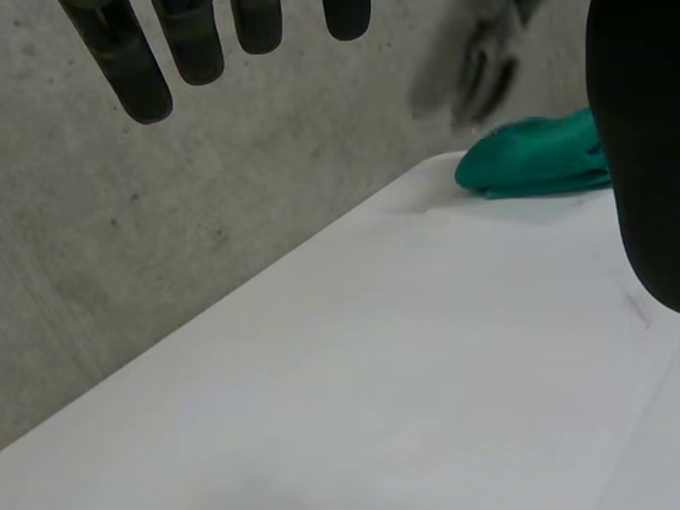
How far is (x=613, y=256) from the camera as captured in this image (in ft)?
1.480

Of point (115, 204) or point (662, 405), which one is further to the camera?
point (115, 204)

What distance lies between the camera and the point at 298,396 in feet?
1.465

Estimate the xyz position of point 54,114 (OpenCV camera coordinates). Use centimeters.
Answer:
(-31.0, -15.3, 60.0)

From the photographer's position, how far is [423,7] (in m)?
0.976

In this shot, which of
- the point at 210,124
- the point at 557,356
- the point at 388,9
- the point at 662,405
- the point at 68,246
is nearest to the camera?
the point at 662,405

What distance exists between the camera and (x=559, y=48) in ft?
4.279

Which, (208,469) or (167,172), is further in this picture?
(167,172)

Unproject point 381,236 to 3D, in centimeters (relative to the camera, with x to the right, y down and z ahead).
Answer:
(5.4, -2.4, 70.9)

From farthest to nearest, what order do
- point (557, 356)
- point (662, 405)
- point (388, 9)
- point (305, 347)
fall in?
point (388, 9)
point (305, 347)
point (557, 356)
point (662, 405)

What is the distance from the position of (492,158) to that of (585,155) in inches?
5.11

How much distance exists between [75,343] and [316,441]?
36.8 cm

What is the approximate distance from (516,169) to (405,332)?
264 millimetres

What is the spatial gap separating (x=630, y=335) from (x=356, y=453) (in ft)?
0.649

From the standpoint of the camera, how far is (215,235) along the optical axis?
0.731 meters

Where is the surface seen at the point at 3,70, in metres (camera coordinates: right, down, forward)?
(-0.345, -0.190, 0.568)

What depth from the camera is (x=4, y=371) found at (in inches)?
22.98

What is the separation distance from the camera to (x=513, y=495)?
0.288m

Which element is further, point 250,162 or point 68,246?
point 250,162

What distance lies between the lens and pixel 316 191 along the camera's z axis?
2.742 ft

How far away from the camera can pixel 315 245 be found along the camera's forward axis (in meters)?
0.784

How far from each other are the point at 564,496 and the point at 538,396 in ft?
0.252

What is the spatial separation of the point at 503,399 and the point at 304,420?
14.8 centimetres
